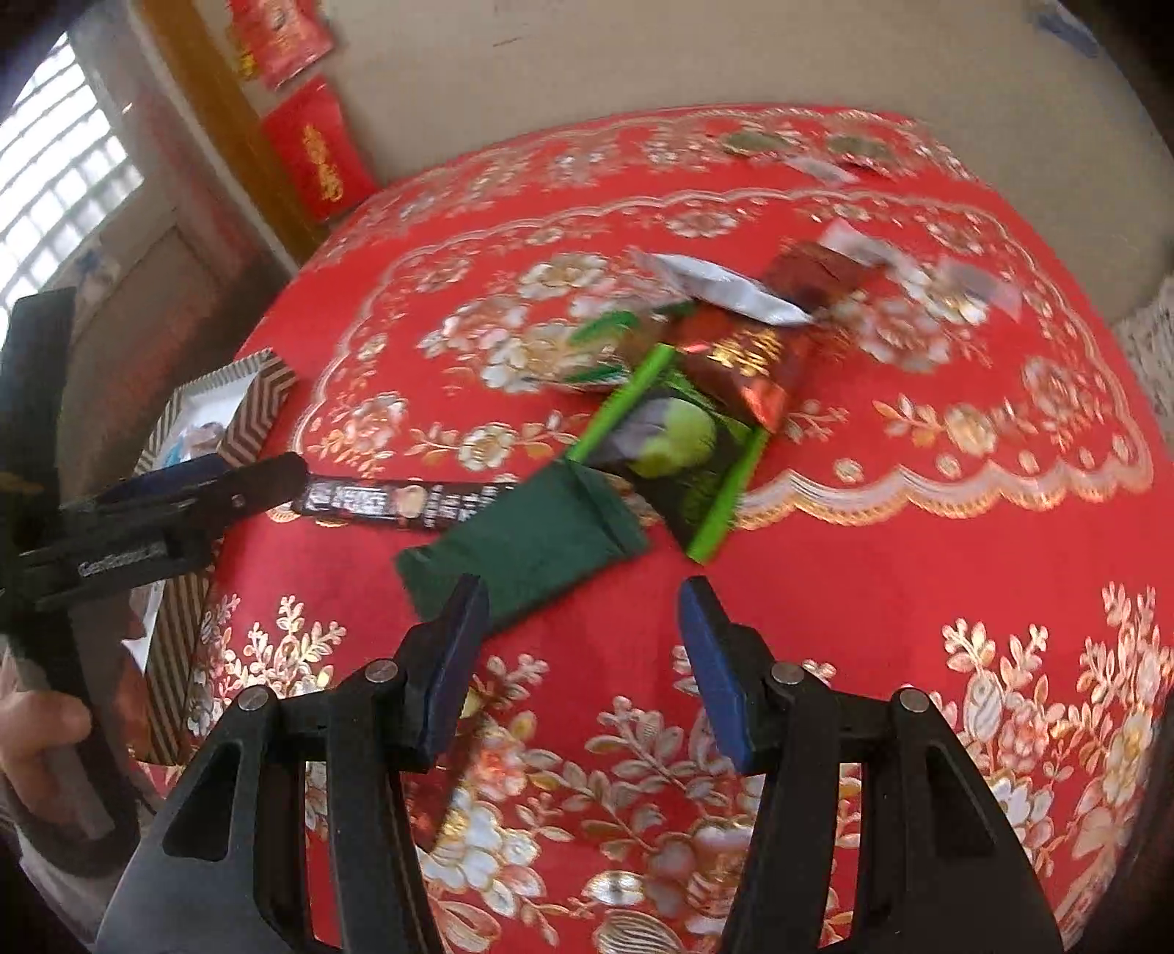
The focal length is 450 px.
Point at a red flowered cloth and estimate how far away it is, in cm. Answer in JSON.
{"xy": [955, 511], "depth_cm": 13.7}
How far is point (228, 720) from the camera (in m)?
0.05
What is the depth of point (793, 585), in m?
0.15
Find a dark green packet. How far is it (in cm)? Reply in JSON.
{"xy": [658, 432], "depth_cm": 15.0}
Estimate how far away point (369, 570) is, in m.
0.20
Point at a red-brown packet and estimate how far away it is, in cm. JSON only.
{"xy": [743, 362], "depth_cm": 16.8}
